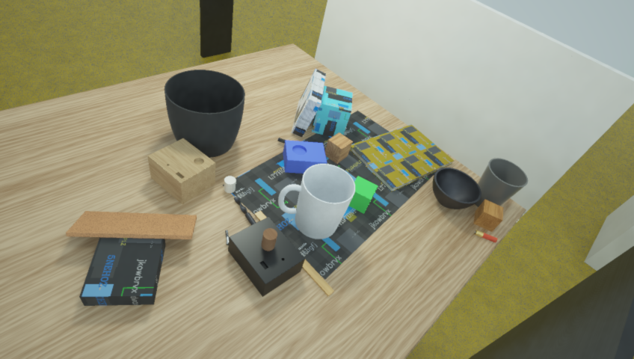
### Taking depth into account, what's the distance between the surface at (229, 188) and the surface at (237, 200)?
~0.03 meters

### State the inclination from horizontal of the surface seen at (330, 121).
~90°

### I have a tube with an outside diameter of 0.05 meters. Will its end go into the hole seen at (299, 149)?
nope

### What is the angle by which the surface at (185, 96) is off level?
~85°

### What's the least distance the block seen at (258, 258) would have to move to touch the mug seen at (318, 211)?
~0.03 meters

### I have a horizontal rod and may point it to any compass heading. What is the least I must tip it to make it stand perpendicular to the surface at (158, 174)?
~0°

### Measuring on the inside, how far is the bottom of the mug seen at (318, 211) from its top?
~0.10 meters

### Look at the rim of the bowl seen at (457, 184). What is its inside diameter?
~0.10 meters

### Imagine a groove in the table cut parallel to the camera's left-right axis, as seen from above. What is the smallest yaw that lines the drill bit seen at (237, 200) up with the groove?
~54°

